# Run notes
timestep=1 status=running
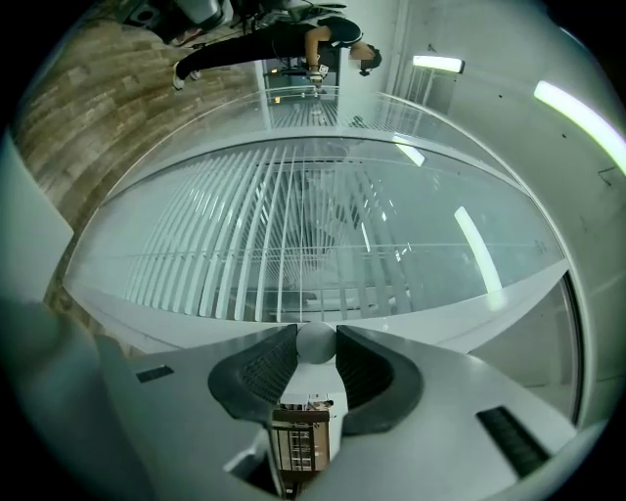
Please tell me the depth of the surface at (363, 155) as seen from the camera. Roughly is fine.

277 millimeters

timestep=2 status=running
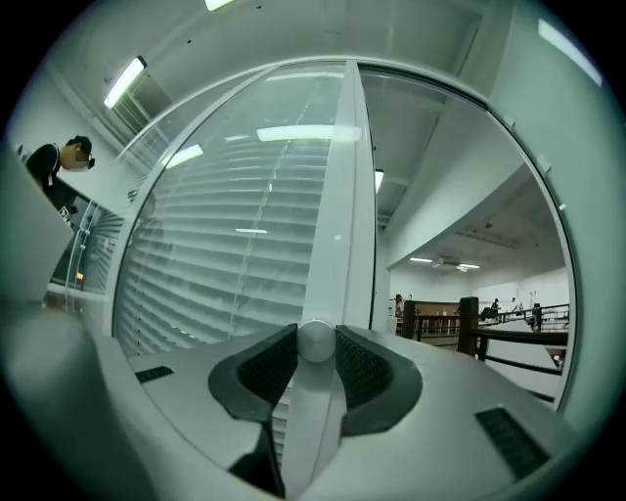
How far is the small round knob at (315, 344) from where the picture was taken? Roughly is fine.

101 millimeters

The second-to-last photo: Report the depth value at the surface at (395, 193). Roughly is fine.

222 millimeters

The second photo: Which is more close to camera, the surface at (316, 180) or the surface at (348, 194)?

the surface at (348, 194)

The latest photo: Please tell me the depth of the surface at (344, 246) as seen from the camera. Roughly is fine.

123 millimeters

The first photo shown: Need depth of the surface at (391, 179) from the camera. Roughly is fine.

240 millimeters

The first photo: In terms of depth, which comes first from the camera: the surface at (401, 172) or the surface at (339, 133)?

the surface at (401, 172)

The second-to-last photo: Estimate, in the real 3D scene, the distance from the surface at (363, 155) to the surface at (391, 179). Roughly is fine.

92 millimeters

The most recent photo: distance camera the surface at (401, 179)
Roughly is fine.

2331 millimeters

